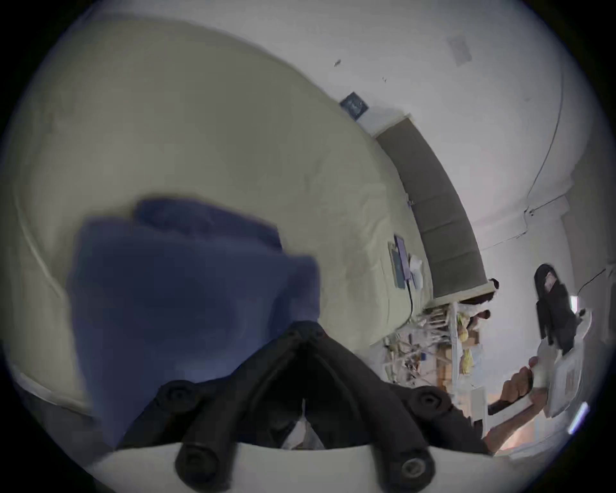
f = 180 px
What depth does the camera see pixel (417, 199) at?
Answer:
32.7 inches
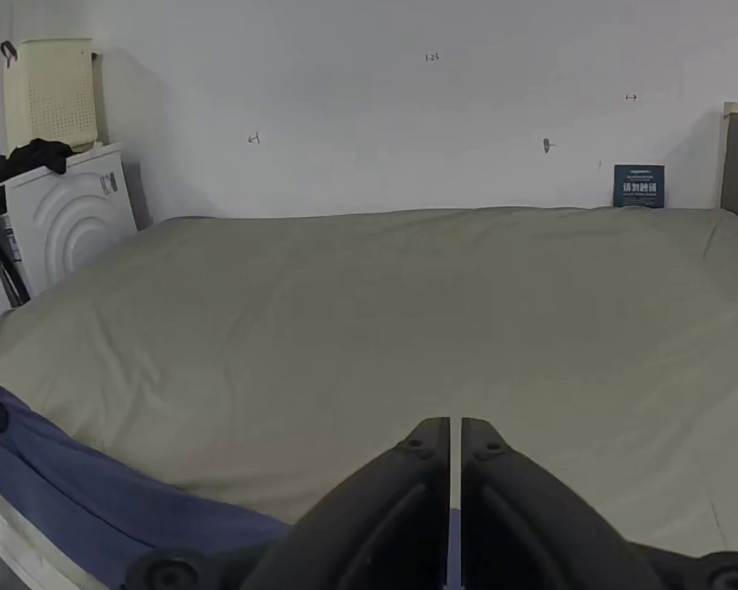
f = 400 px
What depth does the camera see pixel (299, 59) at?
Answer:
44.3 inches
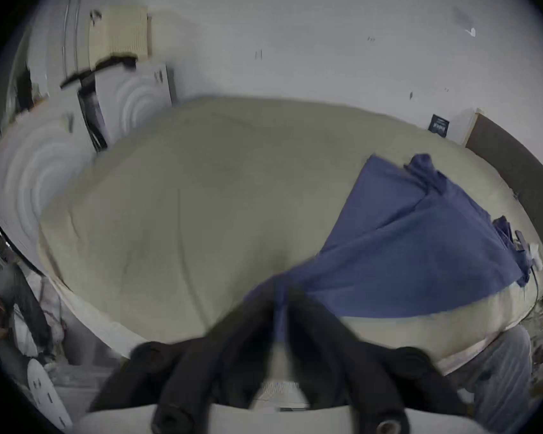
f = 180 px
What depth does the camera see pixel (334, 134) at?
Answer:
18.4 inches
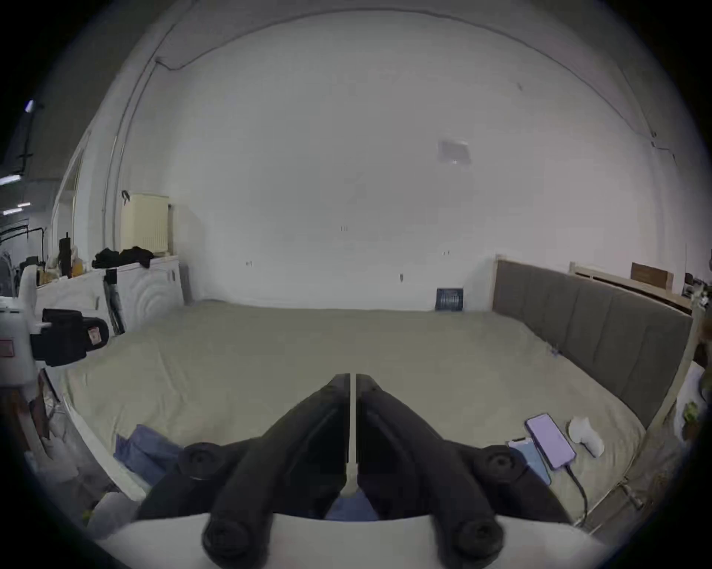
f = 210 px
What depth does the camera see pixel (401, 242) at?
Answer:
46.5 inches
